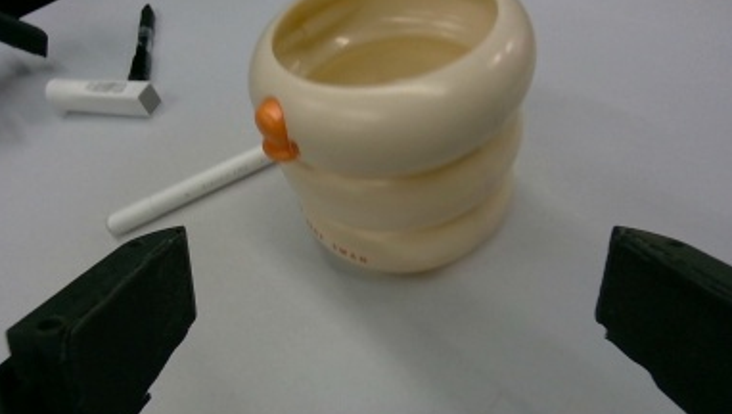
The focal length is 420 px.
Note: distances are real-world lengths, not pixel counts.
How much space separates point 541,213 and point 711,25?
7.23 inches

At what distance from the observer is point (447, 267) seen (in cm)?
19.3

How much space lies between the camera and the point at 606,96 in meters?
0.242

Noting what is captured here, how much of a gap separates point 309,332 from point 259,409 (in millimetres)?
36

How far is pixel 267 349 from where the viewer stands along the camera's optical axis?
0.182 meters

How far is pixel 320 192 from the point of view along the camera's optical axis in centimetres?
15.5

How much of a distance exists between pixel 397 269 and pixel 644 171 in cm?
13.5

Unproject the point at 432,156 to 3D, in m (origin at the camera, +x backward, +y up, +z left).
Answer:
(-0.128, 0.015, -0.020)

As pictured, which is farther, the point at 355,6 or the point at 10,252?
the point at 10,252

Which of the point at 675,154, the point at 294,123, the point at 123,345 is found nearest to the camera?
the point at 123,345

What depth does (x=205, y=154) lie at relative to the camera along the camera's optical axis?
268mm

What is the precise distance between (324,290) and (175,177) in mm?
133

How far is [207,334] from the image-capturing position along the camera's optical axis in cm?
19.1

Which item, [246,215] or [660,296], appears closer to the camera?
[660,296]

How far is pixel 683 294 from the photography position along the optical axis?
6.9cm

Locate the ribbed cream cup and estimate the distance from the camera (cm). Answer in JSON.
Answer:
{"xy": [401, 125], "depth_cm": 12.1}

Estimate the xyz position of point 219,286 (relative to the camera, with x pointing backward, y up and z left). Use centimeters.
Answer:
(-20.6, -4.0, 7.3)

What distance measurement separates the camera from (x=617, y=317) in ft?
0.270
